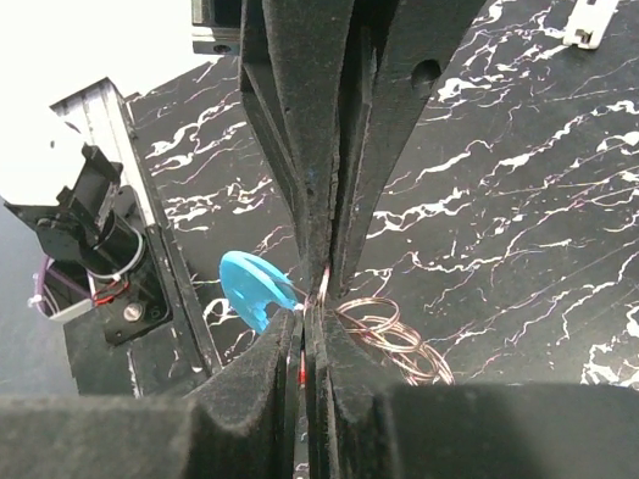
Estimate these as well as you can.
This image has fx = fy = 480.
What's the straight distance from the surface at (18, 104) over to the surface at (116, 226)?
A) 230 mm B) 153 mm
B) 153 mm
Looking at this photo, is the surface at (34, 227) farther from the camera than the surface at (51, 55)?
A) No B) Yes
A) No
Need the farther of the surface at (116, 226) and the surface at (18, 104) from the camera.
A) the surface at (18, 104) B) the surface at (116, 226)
B) the surface at (116, 226)
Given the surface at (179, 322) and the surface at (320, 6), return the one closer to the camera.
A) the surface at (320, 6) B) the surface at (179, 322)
A) the surface at (320, 6)
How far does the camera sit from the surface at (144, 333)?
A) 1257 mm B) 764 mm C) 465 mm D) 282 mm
C) 465 mm
